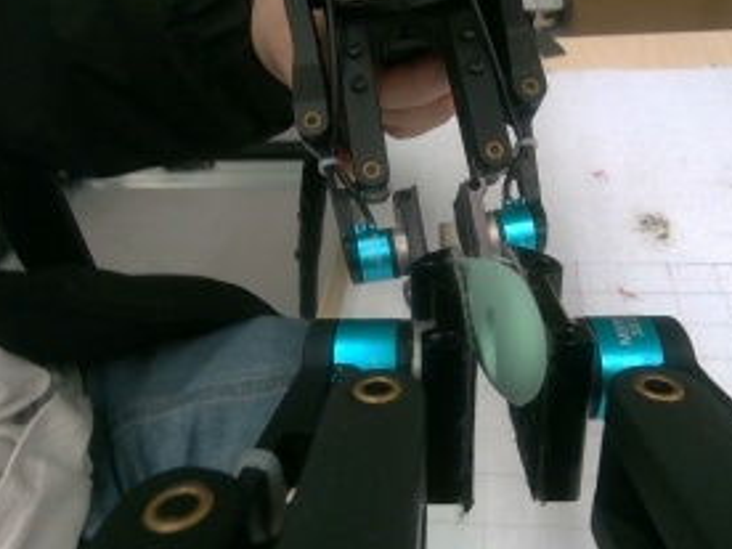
Q1. Which one is deeper in the image, the surface at 555,107 or the surface at 83,216?
A1. The surface at 83,216

Q2. Measure how far the surface at 555,107 and the surface at 83,216 are from each other. (Unit: centimeters)
A2. Roughly 137.5 centimeters

Q3. Camera distance of the surface at 351,102, in centimeters?
A3. Roughly 16.8 centimeters

Q4. The surface at 600,176 — depth, in centimeters?
A4. Roughly 34.3 centimeters

Q5. What is the depth value of the surface at 221,409, in centimeters?
A5. Roughly 34.7 centimeters

Q6. Let me know the depth of the surface at 338,399. (Unit: centimeters)
A6. Roughly 6.7 centimeters

